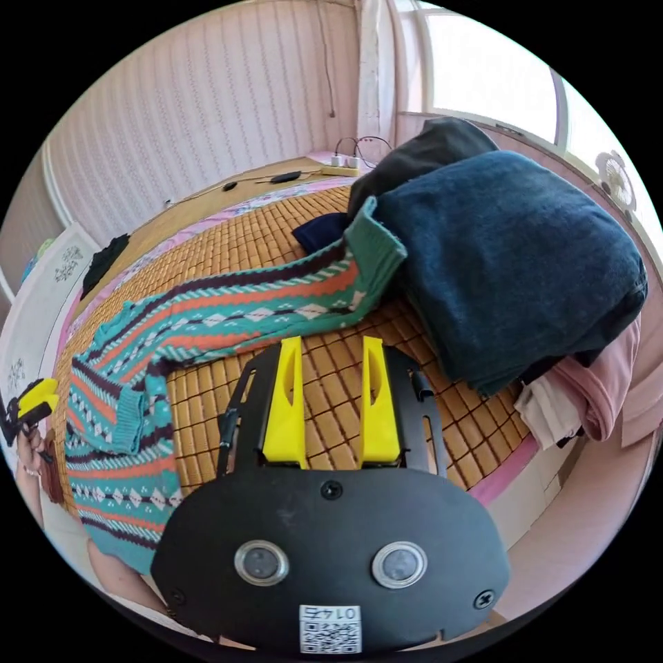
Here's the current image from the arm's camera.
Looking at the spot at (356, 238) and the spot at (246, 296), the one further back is the spot at (246, 296).
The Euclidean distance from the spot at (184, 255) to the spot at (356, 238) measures 0.547 m.
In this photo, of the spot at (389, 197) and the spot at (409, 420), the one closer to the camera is the spot at (409, 420).
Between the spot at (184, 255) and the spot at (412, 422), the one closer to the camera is the spot at (412, 422).
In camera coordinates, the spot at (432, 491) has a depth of 0.041 m.
